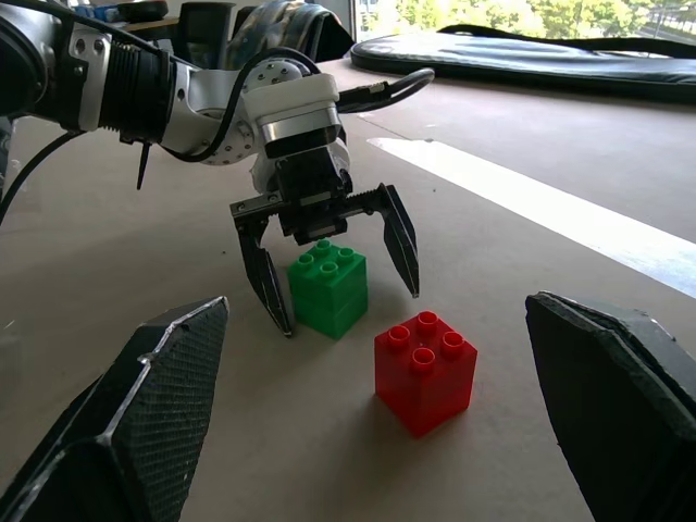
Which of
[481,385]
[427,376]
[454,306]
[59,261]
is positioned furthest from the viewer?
[59,261]

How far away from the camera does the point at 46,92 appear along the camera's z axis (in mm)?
251

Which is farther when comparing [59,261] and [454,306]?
[59,261]

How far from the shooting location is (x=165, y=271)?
0.292 m

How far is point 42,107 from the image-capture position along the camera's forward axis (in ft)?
0.844

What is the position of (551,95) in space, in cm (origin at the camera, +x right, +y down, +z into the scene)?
(29.4, -22.7, 58.7)

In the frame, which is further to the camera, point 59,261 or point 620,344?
point 59,261

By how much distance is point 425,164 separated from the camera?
1.352 ft

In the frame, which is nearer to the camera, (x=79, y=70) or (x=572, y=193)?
(x=79, y=70)

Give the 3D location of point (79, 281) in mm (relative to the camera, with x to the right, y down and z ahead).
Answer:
(-176, 15, 289)

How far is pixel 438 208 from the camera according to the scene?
0.340m

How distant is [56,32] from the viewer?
24.5 centimetres

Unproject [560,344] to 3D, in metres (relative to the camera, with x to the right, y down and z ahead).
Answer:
(0.043, 0.017, 0.083)

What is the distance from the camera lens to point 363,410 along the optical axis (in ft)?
0.641

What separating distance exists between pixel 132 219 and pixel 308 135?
20.7 cm

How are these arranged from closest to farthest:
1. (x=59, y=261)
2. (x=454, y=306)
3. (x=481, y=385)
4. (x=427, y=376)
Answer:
(x=427, y=376) < (x=481, y=385) < (x=454, y=306) < (x=59, y=261)

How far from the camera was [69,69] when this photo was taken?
0.819 feet

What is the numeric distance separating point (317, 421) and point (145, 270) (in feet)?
0.571

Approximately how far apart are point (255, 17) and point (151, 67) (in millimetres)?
889

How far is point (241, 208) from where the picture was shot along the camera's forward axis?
254 millimetres

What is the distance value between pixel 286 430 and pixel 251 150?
0.210m

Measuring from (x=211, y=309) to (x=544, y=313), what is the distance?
71 millimetres

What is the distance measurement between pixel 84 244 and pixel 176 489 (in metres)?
0.310
